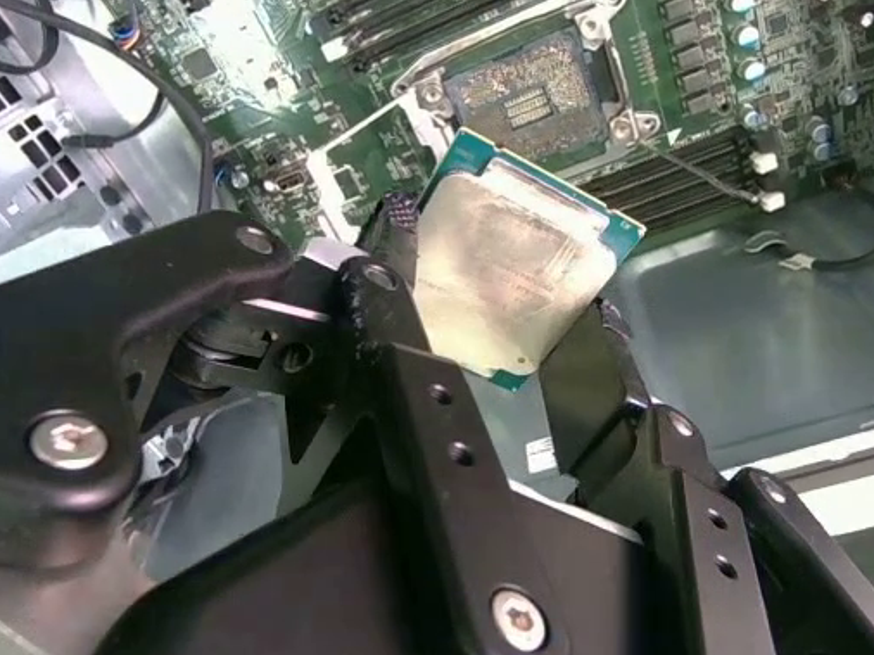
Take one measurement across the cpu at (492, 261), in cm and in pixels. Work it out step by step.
True span ≈ 4.1 cm
Opposite edges: (417, 221), (581, 310)
Span in pixels = √((581 − 417)² + (310 − 221)²) = 187 px
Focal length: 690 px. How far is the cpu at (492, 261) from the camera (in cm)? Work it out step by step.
Depth = focal length × true span ÷ span in pixels = 690 × 4.1 ÷ 187 = 15.1 cm
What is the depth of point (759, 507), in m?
0.11
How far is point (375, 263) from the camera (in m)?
0.12
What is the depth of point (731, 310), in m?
0.29
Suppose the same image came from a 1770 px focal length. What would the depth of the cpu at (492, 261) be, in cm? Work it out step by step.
Depth = focal length × true span ÷ span in pixels = 1770 × 4.1 ÷ 187 = 38.8 cm
